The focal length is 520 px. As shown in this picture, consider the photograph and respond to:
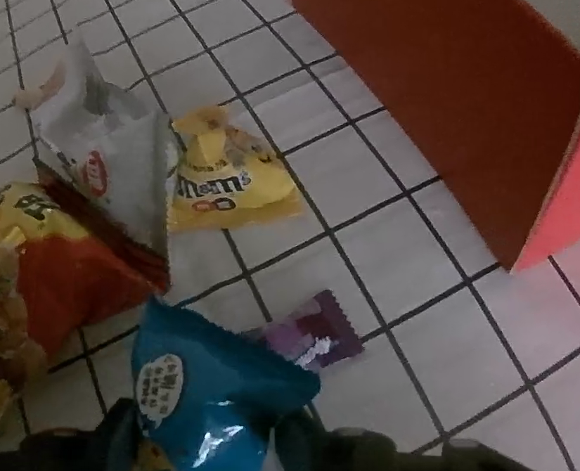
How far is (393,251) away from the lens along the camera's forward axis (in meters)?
0.209

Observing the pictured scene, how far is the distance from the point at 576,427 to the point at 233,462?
0.131 m

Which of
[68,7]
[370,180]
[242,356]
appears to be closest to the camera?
[242,356]

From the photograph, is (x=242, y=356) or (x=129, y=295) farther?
(x=129, y=295)

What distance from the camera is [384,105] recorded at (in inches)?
9.67

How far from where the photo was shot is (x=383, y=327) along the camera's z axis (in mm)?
194

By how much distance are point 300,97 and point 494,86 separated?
0.124m

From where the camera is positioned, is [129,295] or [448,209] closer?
[129,295]

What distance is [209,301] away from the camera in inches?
8.22

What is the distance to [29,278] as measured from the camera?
0.555 feet

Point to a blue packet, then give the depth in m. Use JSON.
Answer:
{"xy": [206, 413], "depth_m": 0.119}

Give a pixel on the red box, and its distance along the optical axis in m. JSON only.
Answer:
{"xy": [431, 41], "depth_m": 0.175}

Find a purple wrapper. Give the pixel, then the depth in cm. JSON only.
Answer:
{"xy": [315, 339], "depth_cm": 18.9}

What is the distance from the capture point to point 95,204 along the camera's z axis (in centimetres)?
19.3

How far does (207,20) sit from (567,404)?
280 mm

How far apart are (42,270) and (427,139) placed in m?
0.164

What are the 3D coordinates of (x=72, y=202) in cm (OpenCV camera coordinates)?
(-8.3, -1.4, 18.9)

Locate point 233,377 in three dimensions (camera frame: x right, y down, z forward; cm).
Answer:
(-1.3, 3.4, 12.1)

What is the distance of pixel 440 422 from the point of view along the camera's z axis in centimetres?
17.4

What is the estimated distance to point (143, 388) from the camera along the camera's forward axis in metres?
0.126
